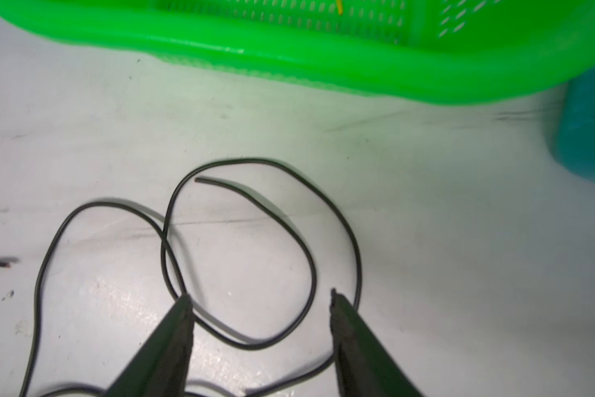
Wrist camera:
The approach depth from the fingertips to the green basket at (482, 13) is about 9 cm.
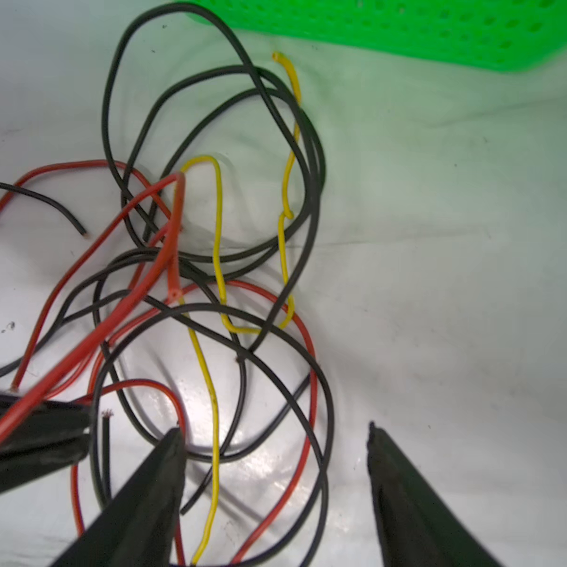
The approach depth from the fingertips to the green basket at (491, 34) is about 8 cm.
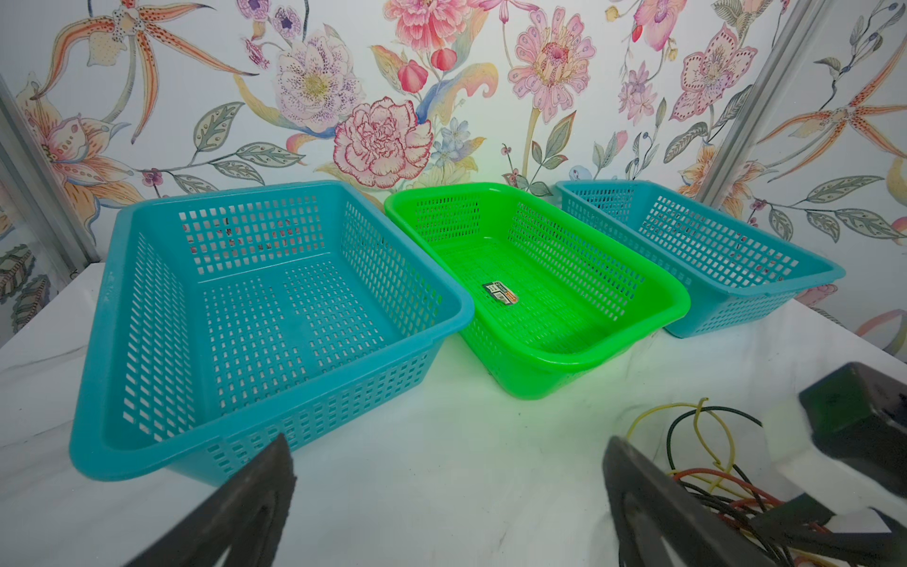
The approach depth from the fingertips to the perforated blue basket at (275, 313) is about 27 cm.
